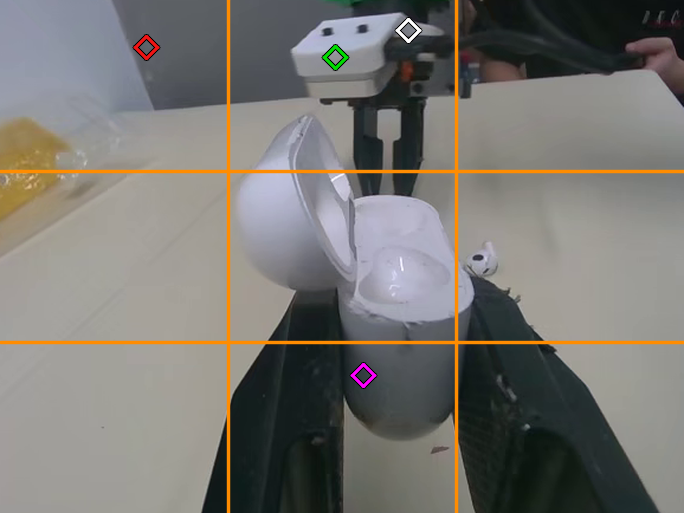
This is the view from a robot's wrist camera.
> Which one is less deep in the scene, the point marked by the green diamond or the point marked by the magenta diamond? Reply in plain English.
The point marked by the magenta diamond is in front.
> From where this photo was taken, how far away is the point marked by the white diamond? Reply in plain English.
0.214 m from the camera.
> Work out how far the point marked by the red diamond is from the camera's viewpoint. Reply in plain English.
Around 0.824 m.
